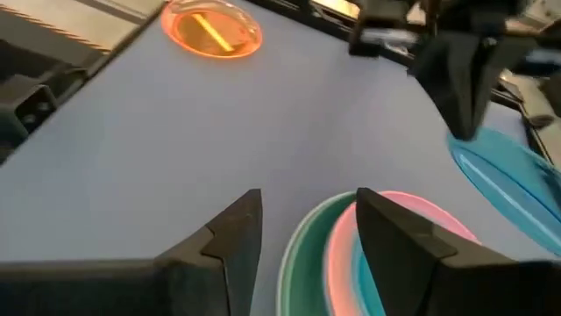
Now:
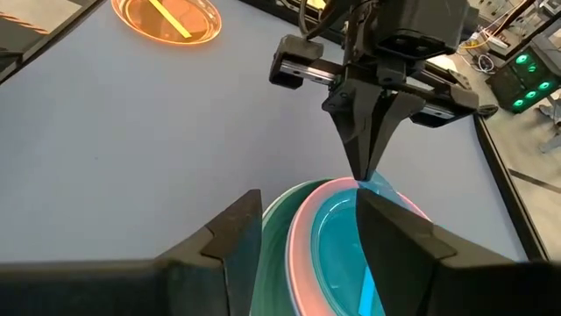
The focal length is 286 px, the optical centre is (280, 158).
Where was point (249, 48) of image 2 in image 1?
[288, 60]
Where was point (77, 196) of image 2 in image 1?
[130, 202]
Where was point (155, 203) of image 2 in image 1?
[200, 211]
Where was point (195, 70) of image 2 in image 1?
[237, 83]
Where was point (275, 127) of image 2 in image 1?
[315, 138]
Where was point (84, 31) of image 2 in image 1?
[138, 48]
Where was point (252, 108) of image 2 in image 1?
[291, 119]
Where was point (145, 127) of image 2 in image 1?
[191, 138]
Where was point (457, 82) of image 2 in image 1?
[505, 90]
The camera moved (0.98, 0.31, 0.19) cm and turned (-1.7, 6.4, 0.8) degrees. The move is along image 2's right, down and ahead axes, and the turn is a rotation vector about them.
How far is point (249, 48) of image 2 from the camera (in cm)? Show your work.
In image 1: (288, 60)
Lens distortion: small
Without the rotation = (288, 60) rotated by (1.7, -6.4, -0.8) degrees = (254, 50)
Parallax in x = 254 − 249 = 5 px, too small to triangulate
Depth by eye ≈ 46.3 cm
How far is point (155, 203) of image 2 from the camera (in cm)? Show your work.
In image 1: (200, 211)
Lens distortion: small
Without the rotation = (200, 211) rotated by (1.7, -6.4, -0.8) degrees = (166, 206)
Parallax in x = 166 − 155 = 11 px
Pixels from centre = 166 − 280 = -114 px
Depth = (focal length × move right − pixels from centre × move ahead) / parallax = (286 × 0.98 − (-114) × 0.19) / 11 = (280.28 − (-21.66)) / 11 = 301.94 / 11 = 27.4 cm
